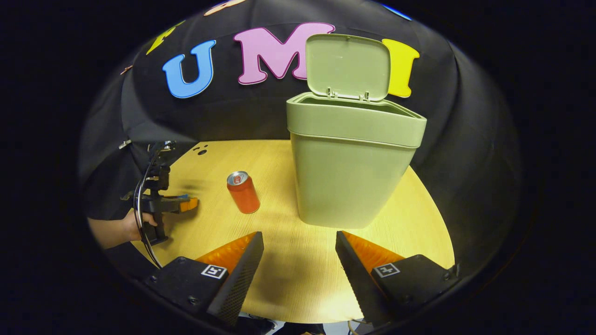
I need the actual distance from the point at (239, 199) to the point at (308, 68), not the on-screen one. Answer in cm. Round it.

~38cm

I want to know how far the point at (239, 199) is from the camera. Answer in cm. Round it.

~33cm

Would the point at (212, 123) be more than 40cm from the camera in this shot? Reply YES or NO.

YES

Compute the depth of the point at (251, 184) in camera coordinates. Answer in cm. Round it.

~33cm

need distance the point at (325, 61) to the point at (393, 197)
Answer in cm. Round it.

~44cm

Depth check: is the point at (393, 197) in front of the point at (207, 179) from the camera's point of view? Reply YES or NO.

YES

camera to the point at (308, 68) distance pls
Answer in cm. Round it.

~26cm

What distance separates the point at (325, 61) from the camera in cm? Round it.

~24cm

